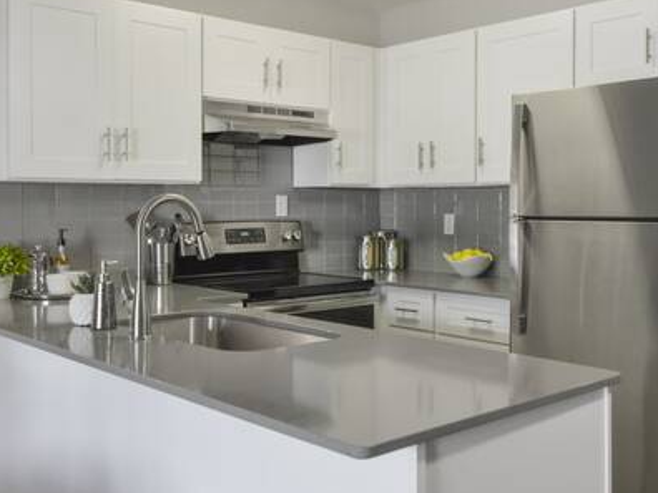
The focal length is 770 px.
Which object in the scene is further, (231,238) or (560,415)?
(231,238)

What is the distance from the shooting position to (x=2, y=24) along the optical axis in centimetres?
295

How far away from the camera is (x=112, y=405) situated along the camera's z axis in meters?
1.99

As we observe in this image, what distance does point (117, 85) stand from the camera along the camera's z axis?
319 cm

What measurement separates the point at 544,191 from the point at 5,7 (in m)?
2.13

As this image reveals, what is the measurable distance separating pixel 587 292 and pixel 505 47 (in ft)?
4.62

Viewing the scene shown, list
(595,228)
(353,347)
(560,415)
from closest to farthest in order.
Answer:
(560,415), (353,347), (595,228)

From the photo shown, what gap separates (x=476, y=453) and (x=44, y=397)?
4.76 ft

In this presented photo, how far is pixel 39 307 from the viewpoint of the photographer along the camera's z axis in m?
2.78

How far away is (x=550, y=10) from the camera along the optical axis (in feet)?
12.6

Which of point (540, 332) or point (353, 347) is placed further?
point (540, 332)

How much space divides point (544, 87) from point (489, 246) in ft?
3.24

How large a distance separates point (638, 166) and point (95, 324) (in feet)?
5.93

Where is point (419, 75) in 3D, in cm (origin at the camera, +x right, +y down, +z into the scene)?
(47, -89, 402)

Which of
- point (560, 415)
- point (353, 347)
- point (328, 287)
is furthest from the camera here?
point (328, 287)

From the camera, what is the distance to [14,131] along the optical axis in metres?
2.94

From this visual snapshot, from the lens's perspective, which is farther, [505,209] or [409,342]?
[505,209]

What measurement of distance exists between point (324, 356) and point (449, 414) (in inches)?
22.4

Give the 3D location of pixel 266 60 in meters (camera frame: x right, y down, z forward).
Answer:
(-0.30, -0.90, 3.73)

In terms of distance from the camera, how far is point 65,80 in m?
3.05

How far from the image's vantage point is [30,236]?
331 centimetres

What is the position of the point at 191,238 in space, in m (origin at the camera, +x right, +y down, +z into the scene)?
(-0.41, -0.03, 2.35)

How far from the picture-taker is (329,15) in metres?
4.48
